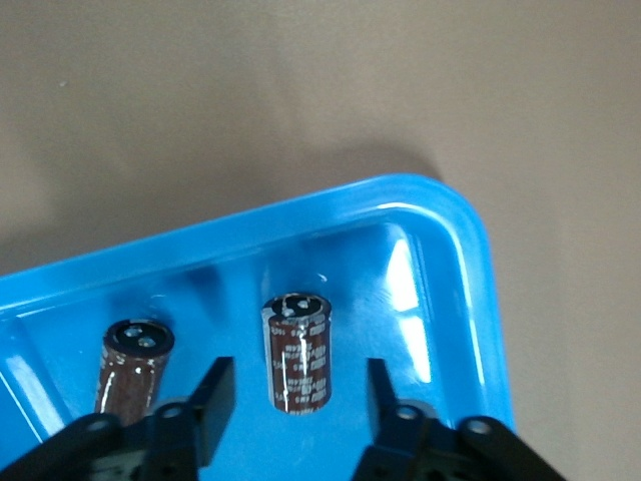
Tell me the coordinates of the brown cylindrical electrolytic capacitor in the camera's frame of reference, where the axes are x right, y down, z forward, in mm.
(-10, 43, 157)

